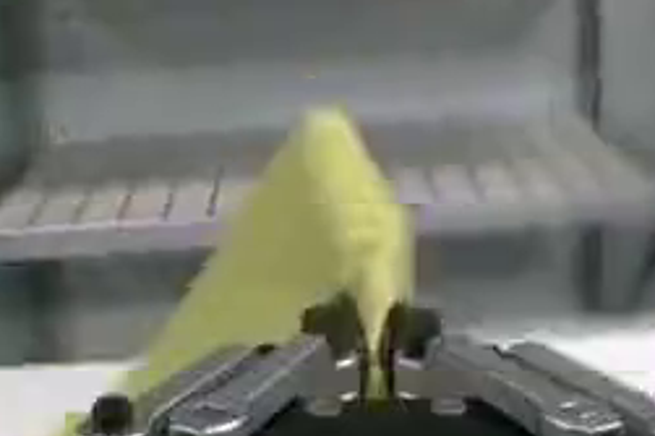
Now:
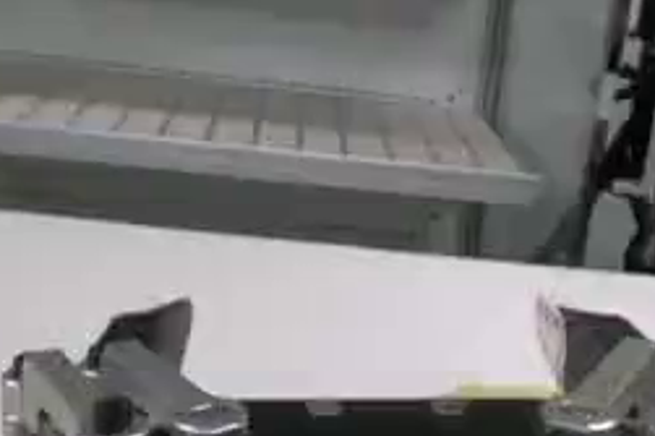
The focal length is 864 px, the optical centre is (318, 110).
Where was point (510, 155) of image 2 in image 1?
[617, 160]
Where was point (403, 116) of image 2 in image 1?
[510, 136]
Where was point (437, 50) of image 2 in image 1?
[530, 61]
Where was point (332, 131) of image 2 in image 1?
[454, 168]
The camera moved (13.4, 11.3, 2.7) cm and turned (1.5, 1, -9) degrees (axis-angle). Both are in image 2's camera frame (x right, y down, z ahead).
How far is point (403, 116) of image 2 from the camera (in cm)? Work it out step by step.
Same point in image 1: (510, 136)
Lens distortion: small
Corrected for the turn = (510, 136) rotated by (-1.5, -1, 9) degrees = (486, 187)
Parallax in x = 486 − 403 = 83 px
Pixels from centre = 486 − 318 = 168 px
Depth = (focal length × move right − pixels from centre × move ahead) ÷ parallax = (864 × 13.4 − 168 × 2.7) ÷ 83 = (11577.6 − 453.6) ÷ 83 = 11124 ÷ 83 = 134.0 cm
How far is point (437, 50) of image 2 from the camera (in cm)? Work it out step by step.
Same point in image 1: (530, 61)
Lens distortion: small
Corrected for the turn = (530, 61) rotated by (-1.5, -1, 9) degrees = (517, 116)
Parallax in x = 517 − 437 = 80 px
Pixels from centre = 517 − 318 = 199 px
Depth = (focal length × move right − pixels from centre × move ahead) ÷ parallax = (864 × 13.4 − 199 × 2.7) ÷ 80 = (11577.6 − 537.3) ÷ 80 = 11040.3 ÷ 80 = 138.0 cm
